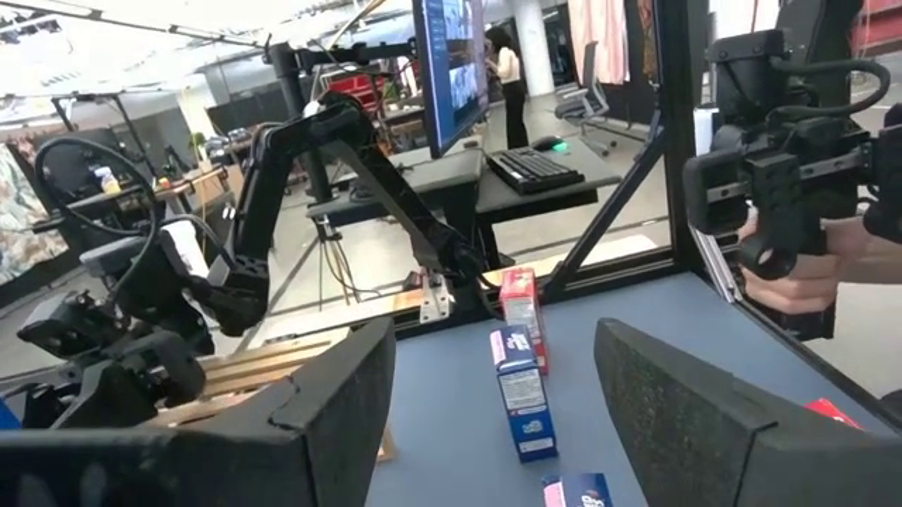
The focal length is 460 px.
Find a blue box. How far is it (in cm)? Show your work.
Pixel: (524, 399)
Endpoints: (507, 328), (539, 457)
Apparent span = √((539 − 507)² + (457 − 328)²) = 133 px
Physical span ≈ 13.7 cm
Distance from the camera = focal length × physical span / apparent span = 460 × 13.7 / 133 = 47.4 cm
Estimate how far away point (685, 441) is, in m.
0.071
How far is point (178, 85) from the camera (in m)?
4.686
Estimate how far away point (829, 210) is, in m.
0.304
